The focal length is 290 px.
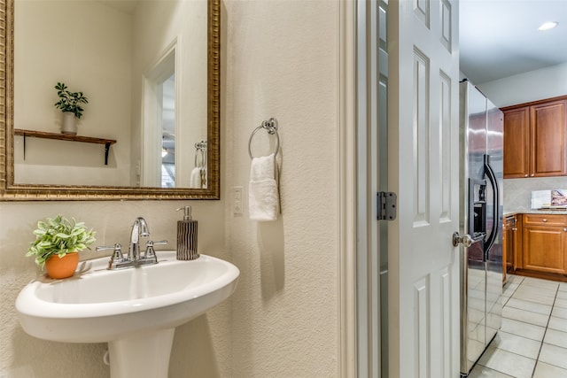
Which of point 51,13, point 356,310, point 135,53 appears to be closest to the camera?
point 356,310

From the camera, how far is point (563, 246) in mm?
3553

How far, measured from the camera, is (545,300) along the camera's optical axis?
9.94 ft

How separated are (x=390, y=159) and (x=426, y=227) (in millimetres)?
356

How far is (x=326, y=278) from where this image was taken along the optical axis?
90 centimetres

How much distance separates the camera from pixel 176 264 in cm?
108

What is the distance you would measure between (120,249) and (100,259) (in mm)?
74

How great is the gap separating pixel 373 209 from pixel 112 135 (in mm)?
1002

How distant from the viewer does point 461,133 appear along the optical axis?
5.32ft

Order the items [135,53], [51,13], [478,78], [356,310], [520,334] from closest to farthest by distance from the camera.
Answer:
[356,310] → [51,13] → [135,53] → [520,334] → [478,78]

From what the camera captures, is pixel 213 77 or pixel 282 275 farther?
pixel 213 77

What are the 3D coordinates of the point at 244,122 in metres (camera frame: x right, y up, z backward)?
(-0.18, 0.30, -1.28)

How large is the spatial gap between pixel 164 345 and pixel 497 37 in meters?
4.21

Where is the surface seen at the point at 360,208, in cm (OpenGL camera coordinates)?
(22, -6, -83)

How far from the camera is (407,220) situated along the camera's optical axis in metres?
0.97

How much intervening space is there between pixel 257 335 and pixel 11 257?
88cm

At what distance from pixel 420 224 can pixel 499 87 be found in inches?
187

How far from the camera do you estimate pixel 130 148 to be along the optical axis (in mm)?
1138

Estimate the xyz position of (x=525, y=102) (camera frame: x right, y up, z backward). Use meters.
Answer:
(3.54, 1.27, -4.20)

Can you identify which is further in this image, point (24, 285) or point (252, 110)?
point (252, 110)

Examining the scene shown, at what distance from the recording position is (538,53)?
3627 millimetres

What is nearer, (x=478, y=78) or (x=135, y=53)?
(x=135, y=53)

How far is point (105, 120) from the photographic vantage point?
1.10 metres
